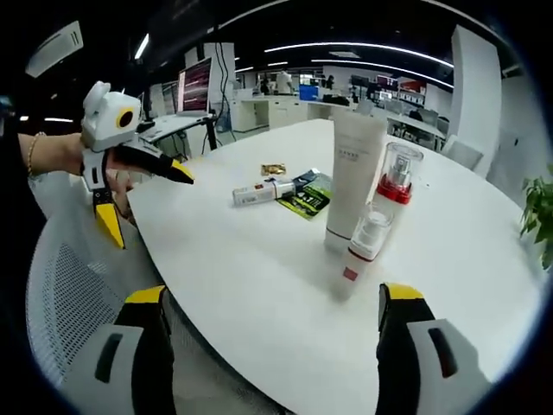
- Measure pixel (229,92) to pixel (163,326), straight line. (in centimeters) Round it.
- ~425 cm.
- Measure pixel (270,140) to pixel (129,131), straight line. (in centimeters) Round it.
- ~59 cm.
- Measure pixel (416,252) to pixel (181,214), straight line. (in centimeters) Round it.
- ~45 cm.
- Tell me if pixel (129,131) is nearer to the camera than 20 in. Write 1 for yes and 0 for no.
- 1
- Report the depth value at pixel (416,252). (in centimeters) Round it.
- ~23 cm.
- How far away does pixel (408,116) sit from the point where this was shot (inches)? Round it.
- ~94 in.
